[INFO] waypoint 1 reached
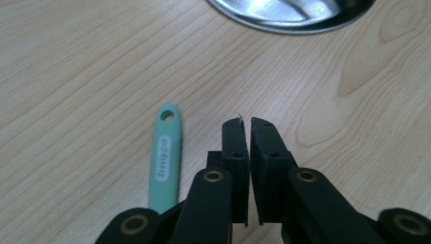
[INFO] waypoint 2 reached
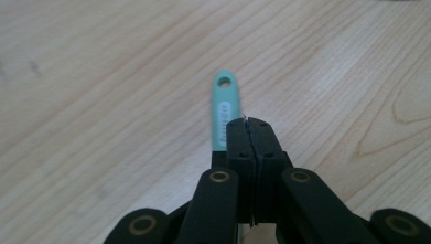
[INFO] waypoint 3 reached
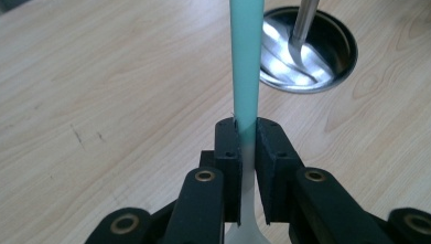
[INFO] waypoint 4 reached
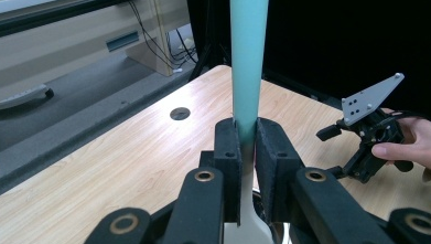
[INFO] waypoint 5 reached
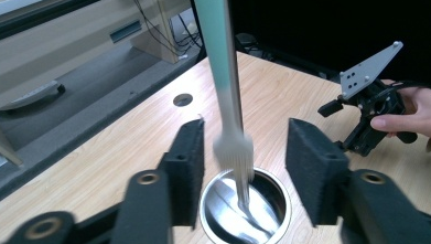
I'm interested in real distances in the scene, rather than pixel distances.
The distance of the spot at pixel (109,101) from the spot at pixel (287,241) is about 61.6 inches.
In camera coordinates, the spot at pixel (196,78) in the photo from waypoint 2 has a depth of 5.6 inches.
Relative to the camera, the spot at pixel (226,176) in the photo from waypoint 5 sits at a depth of 16.6 inches.
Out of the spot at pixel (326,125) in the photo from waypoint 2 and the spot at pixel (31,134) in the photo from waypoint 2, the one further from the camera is the spot at pixel (31,134) in the photo from waypoint 2.
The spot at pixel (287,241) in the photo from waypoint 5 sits 13.4 inches from the camera.
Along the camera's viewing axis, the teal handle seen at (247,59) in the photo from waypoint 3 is 3.3 inches out.
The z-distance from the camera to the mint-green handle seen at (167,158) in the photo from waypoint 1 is 4.9 inches.
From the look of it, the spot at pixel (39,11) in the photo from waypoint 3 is 15.1 inches from the camera.
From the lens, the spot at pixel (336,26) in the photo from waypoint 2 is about 5.6 inches away.
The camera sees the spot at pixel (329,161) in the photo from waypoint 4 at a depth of 17.9 inches.
